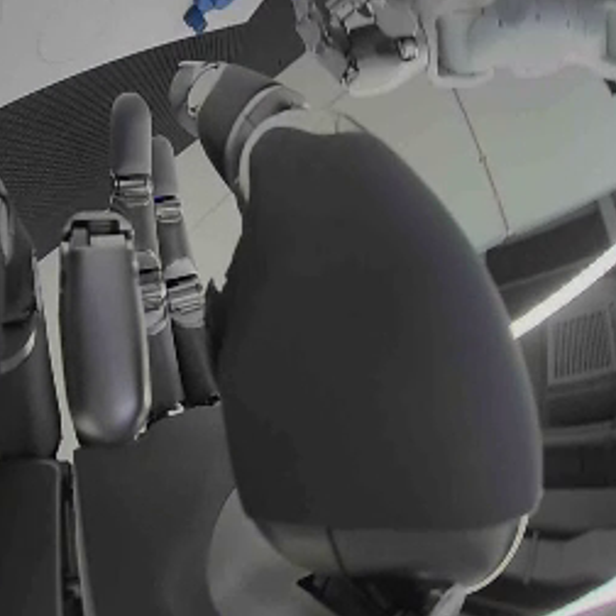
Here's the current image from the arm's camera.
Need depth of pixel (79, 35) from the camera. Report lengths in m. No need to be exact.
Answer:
It's 0.17m away.
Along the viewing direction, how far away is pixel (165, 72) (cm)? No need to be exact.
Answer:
36cm from the camera.
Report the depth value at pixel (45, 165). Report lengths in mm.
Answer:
It's roughly 294mm from the lens.
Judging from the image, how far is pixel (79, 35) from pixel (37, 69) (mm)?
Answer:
My estimate is 39mm.
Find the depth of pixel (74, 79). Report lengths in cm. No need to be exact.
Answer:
I'd estimate 21cm.
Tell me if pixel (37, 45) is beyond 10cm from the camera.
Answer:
yes
